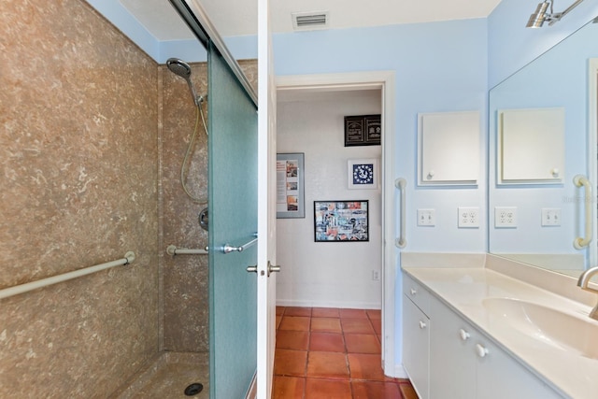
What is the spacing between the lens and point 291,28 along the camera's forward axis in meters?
1.62

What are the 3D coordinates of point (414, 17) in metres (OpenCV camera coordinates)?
(0.78, -1.24, 1.54)

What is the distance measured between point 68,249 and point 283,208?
1870mm

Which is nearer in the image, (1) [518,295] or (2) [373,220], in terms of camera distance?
(1) [518,295]

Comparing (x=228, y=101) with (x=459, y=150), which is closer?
(x=228, y=101)

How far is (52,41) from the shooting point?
1038 millimetres

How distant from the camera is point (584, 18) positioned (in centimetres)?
100

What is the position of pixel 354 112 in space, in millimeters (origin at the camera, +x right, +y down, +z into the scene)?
(645, -1008, 2633)

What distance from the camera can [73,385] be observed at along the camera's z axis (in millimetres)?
1121

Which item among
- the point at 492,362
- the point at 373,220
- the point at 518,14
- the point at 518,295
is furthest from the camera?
the point at 373,220

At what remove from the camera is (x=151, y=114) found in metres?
1.64

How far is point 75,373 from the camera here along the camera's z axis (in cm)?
113

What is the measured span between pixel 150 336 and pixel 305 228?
5.57 feet

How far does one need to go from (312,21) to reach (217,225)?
1.52 meters

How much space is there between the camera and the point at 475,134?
1526 millimetres

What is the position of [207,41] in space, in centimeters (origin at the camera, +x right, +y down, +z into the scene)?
(-40, -70, 101)

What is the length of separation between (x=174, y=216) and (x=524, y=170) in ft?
7.64

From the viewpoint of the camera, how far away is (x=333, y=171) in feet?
8.77

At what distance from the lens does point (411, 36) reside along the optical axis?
1591 millimetres

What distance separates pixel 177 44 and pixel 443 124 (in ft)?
6.65

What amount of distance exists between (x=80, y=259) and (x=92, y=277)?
13 centimetres

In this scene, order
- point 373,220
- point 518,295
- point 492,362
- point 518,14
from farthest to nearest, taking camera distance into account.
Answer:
point 373,220 > point 518,14 > point 518,295 > point 492,362

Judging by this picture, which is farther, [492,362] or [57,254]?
[57,254]
